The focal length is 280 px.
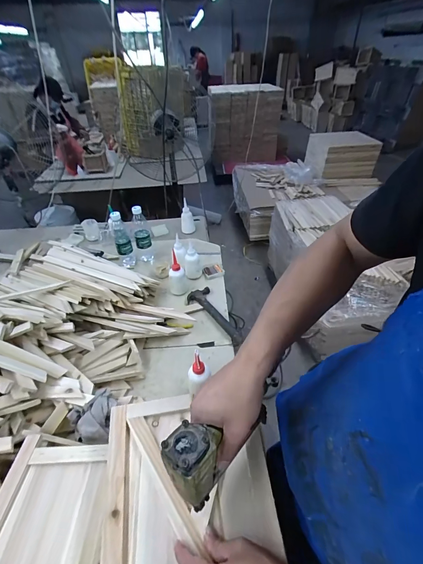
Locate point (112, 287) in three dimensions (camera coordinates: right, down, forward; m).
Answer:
(-0.311, 0.018, 0.882)

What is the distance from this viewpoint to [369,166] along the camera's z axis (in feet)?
7.345

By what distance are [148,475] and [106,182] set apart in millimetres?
2018

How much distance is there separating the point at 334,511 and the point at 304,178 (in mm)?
2374

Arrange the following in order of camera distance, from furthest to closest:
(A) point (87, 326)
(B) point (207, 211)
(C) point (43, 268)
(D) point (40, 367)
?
1. (B) point (207, 211)
2. (C) point (43, 268)
3. (A) point (87, 326)
4. (D) point (40, 367)

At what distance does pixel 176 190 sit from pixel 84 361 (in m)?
1.469

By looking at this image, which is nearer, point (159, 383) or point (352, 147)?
point (159, 383)

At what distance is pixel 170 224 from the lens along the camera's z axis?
1390 mm

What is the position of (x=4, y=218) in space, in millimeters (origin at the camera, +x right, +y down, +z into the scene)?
(-1273, -392, 1737)

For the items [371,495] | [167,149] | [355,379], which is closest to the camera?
[371,495]

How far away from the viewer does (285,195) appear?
7.085ft

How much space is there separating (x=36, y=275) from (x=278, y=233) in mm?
1293

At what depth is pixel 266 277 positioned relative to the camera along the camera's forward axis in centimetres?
209.8

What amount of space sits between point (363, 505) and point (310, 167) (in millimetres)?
2417

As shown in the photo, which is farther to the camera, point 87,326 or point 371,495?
point 87,326

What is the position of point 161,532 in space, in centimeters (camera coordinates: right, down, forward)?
(-6.8, 34.2, 38.4)

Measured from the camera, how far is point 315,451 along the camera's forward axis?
32.6 cm

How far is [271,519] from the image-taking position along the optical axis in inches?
15.33

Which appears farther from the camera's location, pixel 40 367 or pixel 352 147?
pixel 352 147

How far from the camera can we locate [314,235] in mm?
1538

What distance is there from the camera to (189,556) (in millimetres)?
340

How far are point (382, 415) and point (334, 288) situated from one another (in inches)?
7.34

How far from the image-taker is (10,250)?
131.6 centimetres
